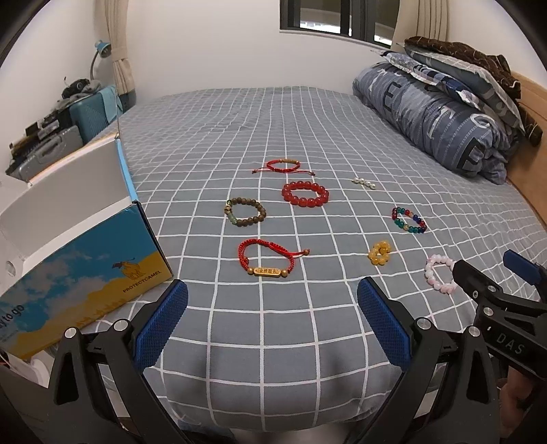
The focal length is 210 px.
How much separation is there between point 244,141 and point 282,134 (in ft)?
0.431

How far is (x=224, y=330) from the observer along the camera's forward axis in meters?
0.175

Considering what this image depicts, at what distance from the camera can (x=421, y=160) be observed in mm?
530

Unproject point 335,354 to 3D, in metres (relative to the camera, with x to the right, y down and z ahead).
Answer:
(0.057, 0.117, 0.157)

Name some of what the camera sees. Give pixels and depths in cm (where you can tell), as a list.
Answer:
- thin red cord (283, 166)
- red cord bracelet (270, 261)
- bed (308, 120): 74.4 cm
- open box (82, 270)

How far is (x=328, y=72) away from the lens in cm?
96.3

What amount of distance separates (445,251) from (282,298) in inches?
10.84

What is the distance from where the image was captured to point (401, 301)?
19.7 cm

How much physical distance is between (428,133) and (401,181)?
0.363 m

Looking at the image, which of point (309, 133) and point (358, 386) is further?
point (309, 133)

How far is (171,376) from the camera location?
138 millimetres

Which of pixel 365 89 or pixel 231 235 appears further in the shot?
pixel 365 89

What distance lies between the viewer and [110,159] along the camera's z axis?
0.888ft

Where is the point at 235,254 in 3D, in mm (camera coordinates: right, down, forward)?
(-44, 36, 251)

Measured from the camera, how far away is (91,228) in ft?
0.406

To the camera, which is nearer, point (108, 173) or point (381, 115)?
point (108, 173)

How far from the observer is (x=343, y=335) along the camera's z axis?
0.170 m

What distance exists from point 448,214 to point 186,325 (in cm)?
47.7
